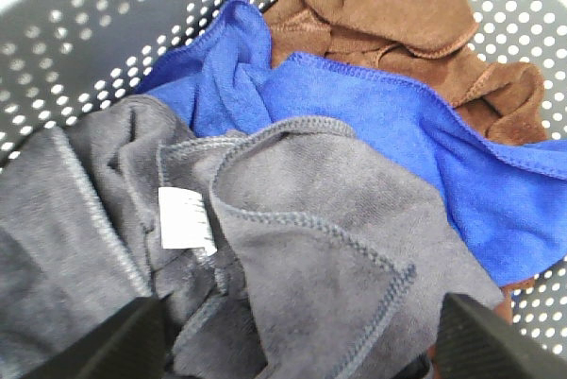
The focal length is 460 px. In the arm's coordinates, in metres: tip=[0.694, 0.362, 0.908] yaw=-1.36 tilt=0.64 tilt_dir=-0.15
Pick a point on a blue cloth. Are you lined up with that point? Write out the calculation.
Blue cloth: pixel (523, 202)
Where the gripper would land if lowered straight down: (242, 322)
Gap right in the picture ~ 0.161 m
Gap up in the picture ~ 0.068 m
Picture right, in the arm's axes = (cos(yaw), sin(yaw)) = (cos(-1.36), sin(-1.36)) = (0.209, -0.978)
Picture up, in the arm's axes = (-sin(yaw), cos(yaw)) = (0.978, 0.209)
Move = gap right * picture right + gap up * picture up = 0.161 * (0.209, -0.978) + 0.068 * (0.978, 0.209) = (0.100, -0.143) m
New position = tip + move = (0.694, 0.362) + (0.100, -0.143) = (0.794, 0.219) m
Distance to move = sqrt(0.100**2 + (-0.143)**2) = 0.174 m
Lined up (within 0.02 m)? 0.174 >= 0.02, so no
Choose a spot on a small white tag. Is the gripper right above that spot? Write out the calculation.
Small white tag: pixel (183, 216)
Where the gripper would land if lowered straight down: (242, 322)
Gap right in the picture ~ -0.028 m
Gap up in the picture ~ 0.044 m
Picture right, in the arm's axes = (cos(yaw), sin(yaw)) = (cos(-1.36), sin(-1.36)) = (0.209, -0.978)
Picture up, in the arm's axes = (-sin(yaw), cos(yaw)) = (0.978, 0.209)
Move = gap right * picture right + gap up * picture up = -0.028 * (0.209, -0.978) + 0.044 * (0.978, 0.209) = (0.037, 0.037) m
New position = tip + move = (0.694, 0.362) + (0.037, 0.037) = (0.731, 0.399) m
Distance to move = sqrt(0.037**2 + 0.037**2) = 0.052 m
Lined up (within 0.02 m)? 0.052 >= 0.02, so no
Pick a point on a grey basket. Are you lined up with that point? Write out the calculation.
Grey basket: pixel (74, 56)
Where the gripper would land if lowered straight down: (242, 322)
Gap right in the picture ~ -0.077 m
Gap up in the picture ~ 0.109 m
Picture right, in the arm's axes = (cos(yaw), sin(yaw)) = (cos(-1.36), sin(-1.36)) = (0.209, -0.978)
Picture up, in the arm's axes = (-sin(yaw), cos(yaw)) = (0.978, 0.209)
Move = gap right * picture right + gap up * picture up = -0.077 * (0.209, -0.978) + 0.109 * (0.978, 0.209) = (0.091, 0.098) m
New position = tip + move = (0.694, 0.362) + (0.091, 0.098) = (0.785, 0.460) m
Distance to move = sqrt(0.091**2 + 0.098**2) = 0.134 m
Lined up (within 0.02 m)? 0.134 >= 0.02, so no
